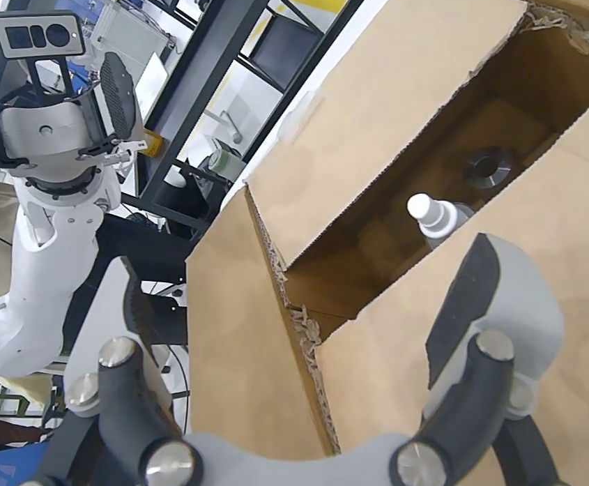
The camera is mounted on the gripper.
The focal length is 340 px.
Q: the camera and the spot at pixel x=35, y=292 more than 32 in apart? (Y/N)
A: N
Q: What's the distance from my viewpoint to the spot at pixel x=523, y=111 in inches? A rough figure will do. Use a full sentence.
A: In camera coordinates, the spot at pixel x=523, y=111 has a depth of 11 in.
Q: Is the spot at pixel x=87, y=408 further away from the camera than the spot at pixel x=136, y=119? (Y/N)
A: N
Q: Estimate how far from the lens the spot at pixel x=323, y=269 is. [inches] A rough figure will do. Use a full sentence.
A: The spot at pixel x=323, y=269 is at a depth of 12 in.
